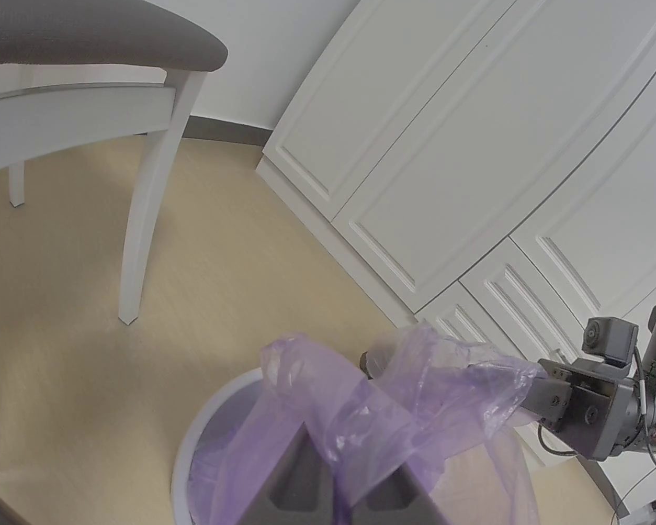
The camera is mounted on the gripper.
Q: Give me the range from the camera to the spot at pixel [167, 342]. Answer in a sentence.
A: From where the picture was taken, the spot at pixel [167, 342] is about 0.423 m away.
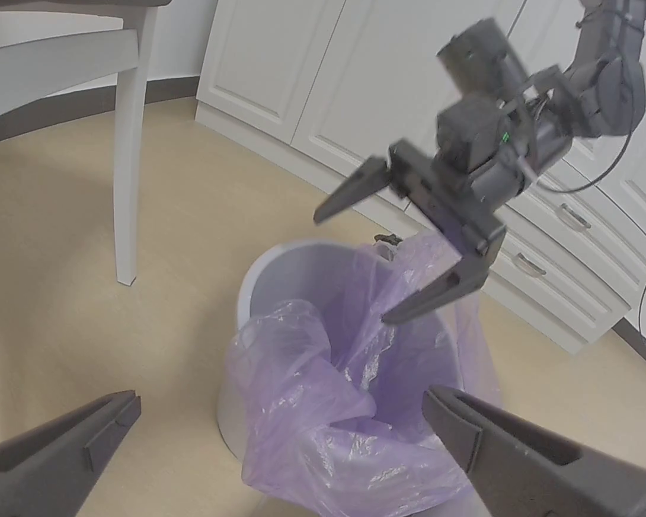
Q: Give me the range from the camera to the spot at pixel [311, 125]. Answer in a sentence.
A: From where the picture was taken, the spot at pixel [311, 125] is about 0.853 m away.
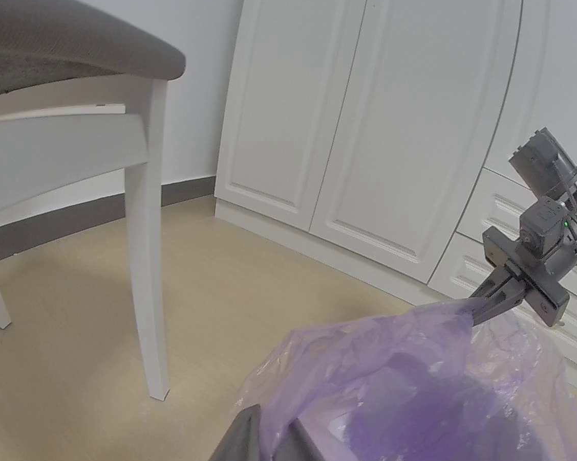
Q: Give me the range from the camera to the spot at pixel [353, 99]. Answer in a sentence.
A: From where the picture was taken, the spot at pixel [353, 99] is about 0.703 m away.
